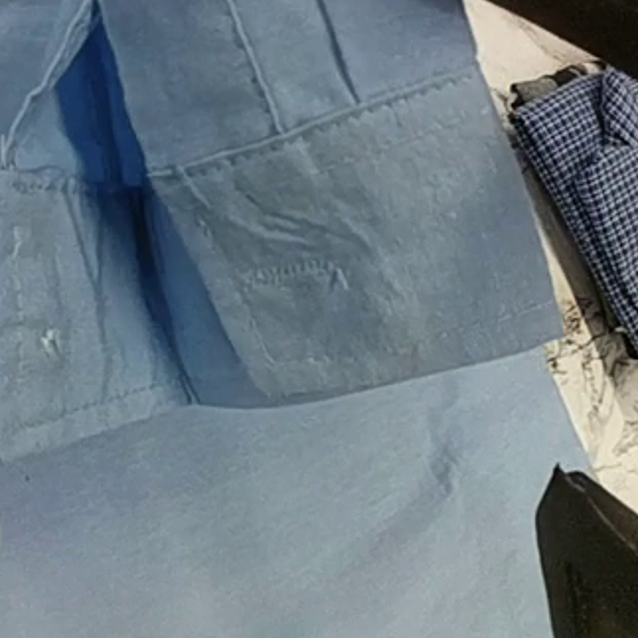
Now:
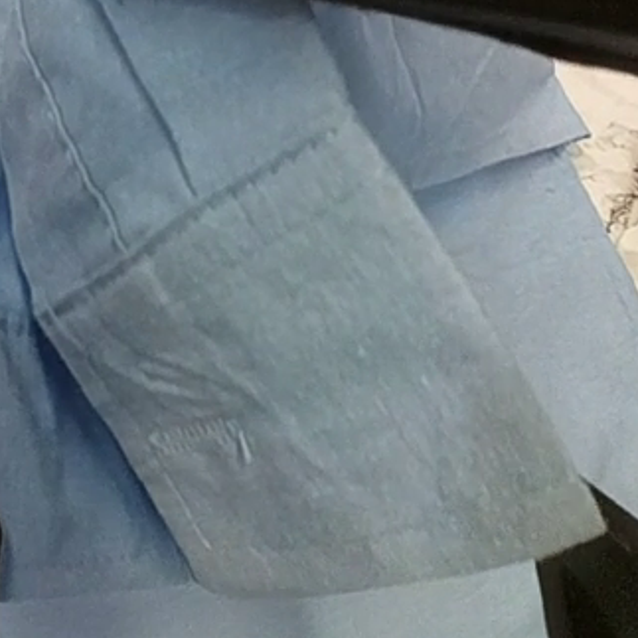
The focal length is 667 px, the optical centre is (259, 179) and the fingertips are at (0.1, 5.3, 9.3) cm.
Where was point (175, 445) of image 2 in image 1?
[265, 281]
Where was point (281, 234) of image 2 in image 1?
[419, 135]
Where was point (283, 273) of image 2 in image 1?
[414, 161]
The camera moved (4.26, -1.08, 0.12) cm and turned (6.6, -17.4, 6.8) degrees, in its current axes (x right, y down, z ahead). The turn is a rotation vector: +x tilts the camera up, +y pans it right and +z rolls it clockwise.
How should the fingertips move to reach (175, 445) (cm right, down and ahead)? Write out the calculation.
Match in image 1: (265, 281)
Lens distortion: significant, but it mostly cancels in the depth
Without the rotation = (265, 281) rotated by (-6.6, 17.4, -6.8) degrees = (496, 355)
Disparity in x = 496 - 175 = 321 px
Pixels from centre = 496 - 259 = 237 px
Depth = (focal length · move right - pixels from centre · move ahead) / disparity = (667 · 4.26 - 237 · 0.12) / 321 = (2841.42 - 28.44) / 321 = 2812.98 / 321 = 8.8 cm
Right of the camera ≈ -1.2 cm
Down from the camera ≈ 3.7 cm
Offset = (right, down, depth) - fingertips = (-1.2, 3.7, 8.8) - (0.1, 5.3, 9.3) = (-1.3, -1.6, -0.5) cm
Between the fingers? maybe
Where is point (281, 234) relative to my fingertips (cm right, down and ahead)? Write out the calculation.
Match in image 1: (419, 135)
Lens distortion: small
Without the rotation = (419, 135) rotated by (-6.6, 17.4, -6.8) degrees = (654, 177)
Disparity in x = 654 - 281 = 373 px
Pixels from centre = 654 - 259 = 395 px
Depth = (focal length · move right - pixels from centre · move ahead) / disparity = (667 · 4.26 - 395 · 0.12) / 373 = (2841.42 - 47.4) / 373 = 2794.02 / 373 = 7.5 cm
Right of the camera = (x - centre x) · depth / focal length = (281 - 259) · 7.5 / 667 = 0.2 cm
Down from the camera = (y - centre y) · depth / focal length = (234 - 179) · 7.5 / 667 = 0.6 cm
Offset = (right, down, depth) - fingertips = (0.2, 0.6, 7.5) - (0.1, 5.3, 9.3) = (0.1, -4.7, -1.8) cm
Between the fingers? no
